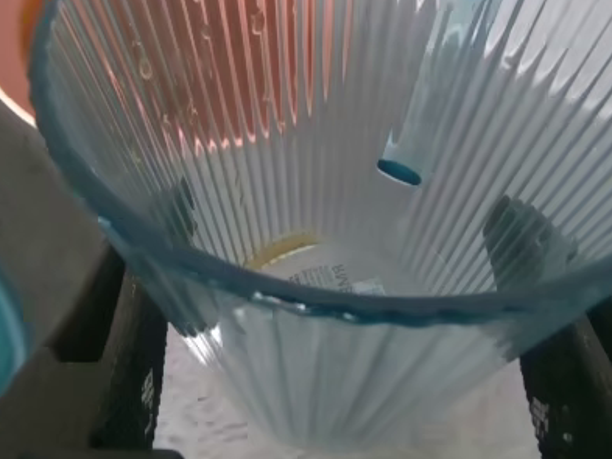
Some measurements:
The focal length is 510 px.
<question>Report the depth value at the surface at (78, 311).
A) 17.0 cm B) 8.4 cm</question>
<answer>B</answer>
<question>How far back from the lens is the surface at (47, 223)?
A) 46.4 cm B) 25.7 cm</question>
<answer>B</answer>
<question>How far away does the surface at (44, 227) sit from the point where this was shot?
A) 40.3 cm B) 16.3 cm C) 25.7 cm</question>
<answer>C</answer>
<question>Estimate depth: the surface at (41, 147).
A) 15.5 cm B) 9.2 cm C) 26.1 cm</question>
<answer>C</answer>
